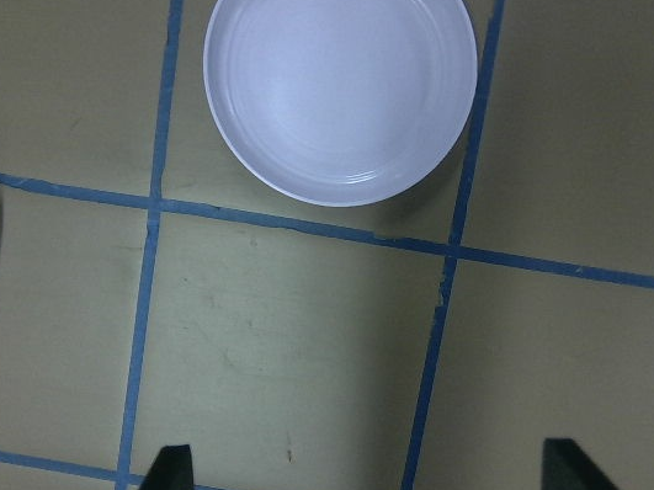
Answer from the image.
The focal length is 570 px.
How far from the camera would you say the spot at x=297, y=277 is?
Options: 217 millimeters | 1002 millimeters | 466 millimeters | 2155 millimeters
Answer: 466 millimeters
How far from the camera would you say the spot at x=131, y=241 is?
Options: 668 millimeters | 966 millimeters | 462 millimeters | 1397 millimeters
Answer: 462 millimeters
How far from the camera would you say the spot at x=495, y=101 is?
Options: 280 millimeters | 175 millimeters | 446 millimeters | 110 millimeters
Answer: 446 millimeters
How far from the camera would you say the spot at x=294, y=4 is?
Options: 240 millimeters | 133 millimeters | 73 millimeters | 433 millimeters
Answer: 433 millimeters
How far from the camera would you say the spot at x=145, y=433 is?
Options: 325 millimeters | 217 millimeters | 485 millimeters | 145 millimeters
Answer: 485 millimeters
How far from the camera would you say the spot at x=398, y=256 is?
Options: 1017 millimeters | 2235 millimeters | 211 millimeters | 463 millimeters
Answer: 463 millimeters
